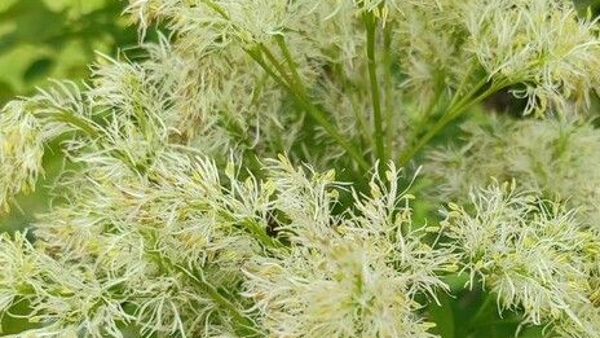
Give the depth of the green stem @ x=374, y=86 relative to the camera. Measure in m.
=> 0.380 meters
